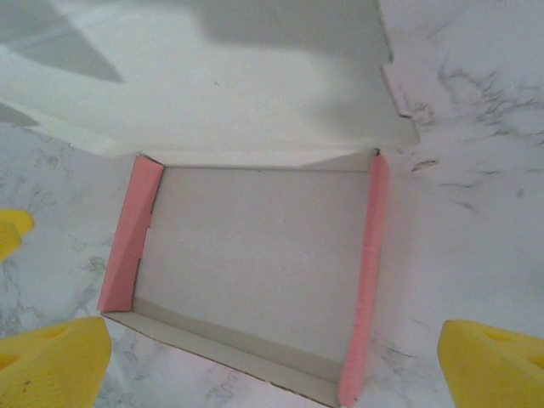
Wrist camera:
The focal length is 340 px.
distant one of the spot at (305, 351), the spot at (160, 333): The spot at (160, 333).
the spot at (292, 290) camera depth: 21.5 cm.
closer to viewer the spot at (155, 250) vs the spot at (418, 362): The spot at (418, 362).
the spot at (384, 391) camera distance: 17.7 cm.
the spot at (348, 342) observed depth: 19.1 cm.
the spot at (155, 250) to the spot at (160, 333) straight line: 7.1 cm.
